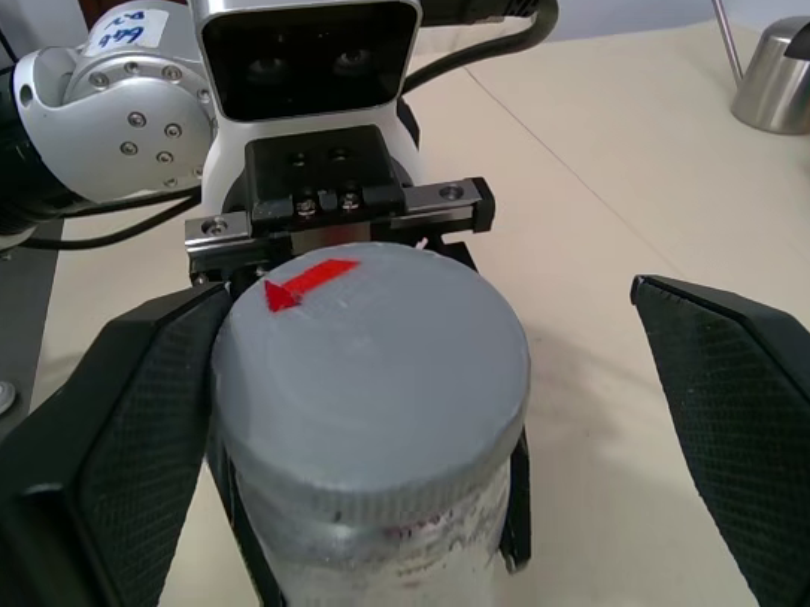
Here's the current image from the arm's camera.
Determine whether the round flat grey screw lid is narrower than 10 centimeters.
(1) Yes
(2) No

1

